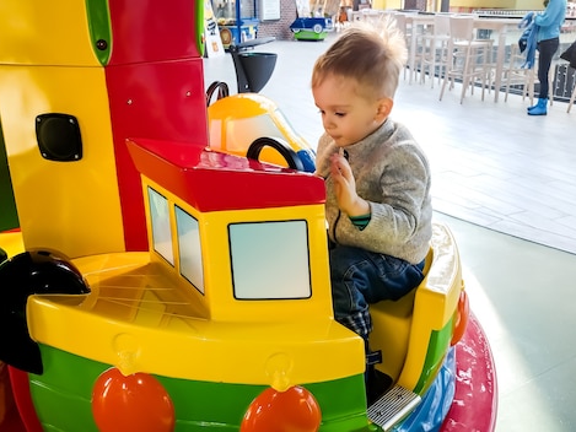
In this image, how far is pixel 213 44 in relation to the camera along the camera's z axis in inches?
358

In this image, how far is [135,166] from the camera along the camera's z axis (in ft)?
3.81

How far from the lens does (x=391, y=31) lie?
1223 mm

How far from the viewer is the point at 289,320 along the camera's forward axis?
95 cm

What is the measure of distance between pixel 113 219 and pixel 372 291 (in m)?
0.57

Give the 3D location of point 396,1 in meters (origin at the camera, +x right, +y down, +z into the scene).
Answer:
(2.60, -5.15, 14.49)

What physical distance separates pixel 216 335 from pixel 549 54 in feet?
17.6

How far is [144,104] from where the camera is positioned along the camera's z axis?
4.11ft

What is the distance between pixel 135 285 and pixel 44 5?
1.79 feet

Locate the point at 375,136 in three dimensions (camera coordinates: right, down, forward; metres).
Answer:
(0.18, -0.16, 1.24)

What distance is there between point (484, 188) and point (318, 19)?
1117cm

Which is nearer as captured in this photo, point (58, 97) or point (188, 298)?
point (188, 298)

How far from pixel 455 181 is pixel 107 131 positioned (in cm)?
247

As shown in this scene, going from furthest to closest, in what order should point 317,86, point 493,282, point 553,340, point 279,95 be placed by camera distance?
point 279,95
point 493,282
point 553,340
point 317,86

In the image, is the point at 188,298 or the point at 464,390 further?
the point at 464,390

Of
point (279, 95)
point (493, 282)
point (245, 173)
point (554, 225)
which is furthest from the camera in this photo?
point (279, 95)

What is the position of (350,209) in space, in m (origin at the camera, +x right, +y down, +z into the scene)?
(0.11, -0.01, 1.08)

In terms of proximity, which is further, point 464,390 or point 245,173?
point 464,390

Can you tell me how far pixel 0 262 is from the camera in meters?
1.58

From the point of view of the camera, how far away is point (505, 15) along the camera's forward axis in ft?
26.2

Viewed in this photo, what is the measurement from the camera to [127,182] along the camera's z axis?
1281 millimetres

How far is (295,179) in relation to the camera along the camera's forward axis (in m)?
0.89

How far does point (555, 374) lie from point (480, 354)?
210 mm
